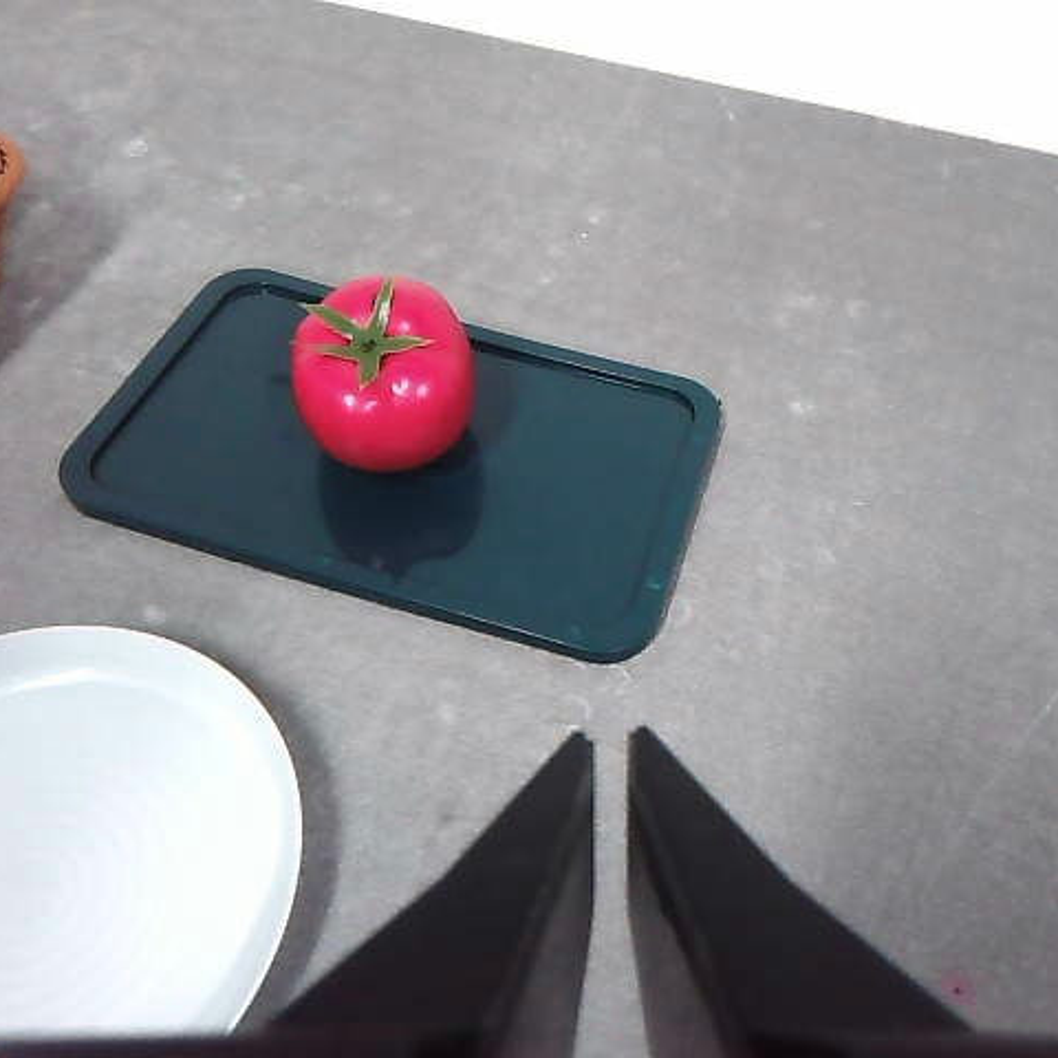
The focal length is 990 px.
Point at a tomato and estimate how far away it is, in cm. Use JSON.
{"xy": [380, 358], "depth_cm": 40.4}
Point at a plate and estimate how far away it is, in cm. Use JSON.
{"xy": [95, 794], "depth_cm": 35.1}
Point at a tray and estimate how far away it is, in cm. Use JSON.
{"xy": [541, 534], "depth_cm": 43.4}
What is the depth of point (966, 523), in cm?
46.0
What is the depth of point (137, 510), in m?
0.423
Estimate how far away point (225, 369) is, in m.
0.480
